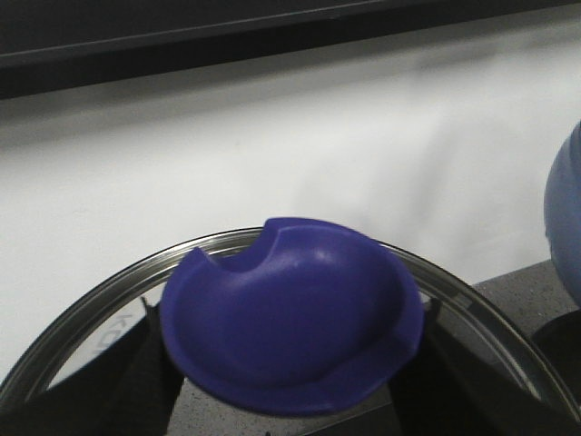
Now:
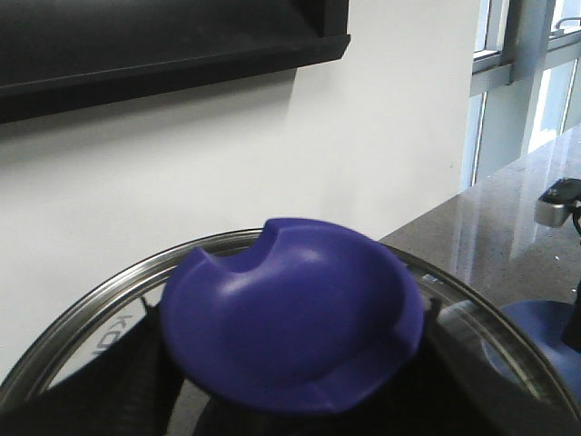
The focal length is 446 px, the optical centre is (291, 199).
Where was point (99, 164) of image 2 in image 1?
[393, 98]
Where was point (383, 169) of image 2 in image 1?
out of view
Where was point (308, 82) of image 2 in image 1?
out of view
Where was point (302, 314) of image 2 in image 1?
moved
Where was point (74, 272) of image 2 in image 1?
[353, 198]
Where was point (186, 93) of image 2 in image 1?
[487, 27]
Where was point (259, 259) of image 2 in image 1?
moved
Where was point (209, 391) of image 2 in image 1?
on the gripper
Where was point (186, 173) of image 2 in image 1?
[467, 115]
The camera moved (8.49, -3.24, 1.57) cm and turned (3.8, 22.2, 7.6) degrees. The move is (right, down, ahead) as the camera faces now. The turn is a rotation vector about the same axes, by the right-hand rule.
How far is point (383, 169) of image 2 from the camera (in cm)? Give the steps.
In image 1: out of view, so can't triangulate
Estimated depth ≈ 65.1 cm
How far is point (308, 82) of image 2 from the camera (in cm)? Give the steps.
In image 1: out of view, so can't triangulate
Estimated depth ≈ 50.5 cm
